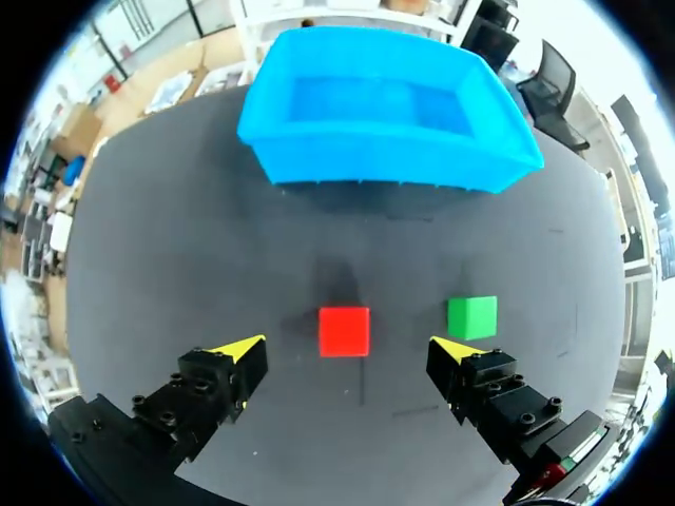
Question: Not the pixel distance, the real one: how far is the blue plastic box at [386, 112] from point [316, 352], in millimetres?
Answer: Looks like 232 millimetres.

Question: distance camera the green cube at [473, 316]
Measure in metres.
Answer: Depth: 0.136 metres.

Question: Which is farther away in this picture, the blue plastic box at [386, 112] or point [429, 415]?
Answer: It's the blue plastic box at [386, 112].

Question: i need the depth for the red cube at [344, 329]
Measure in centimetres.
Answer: The camera is 12.9 centimetres from the red cube at [344, 329].

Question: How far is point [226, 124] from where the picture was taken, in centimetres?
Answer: 18.3 centimetres.

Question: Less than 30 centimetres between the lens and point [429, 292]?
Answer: Yes

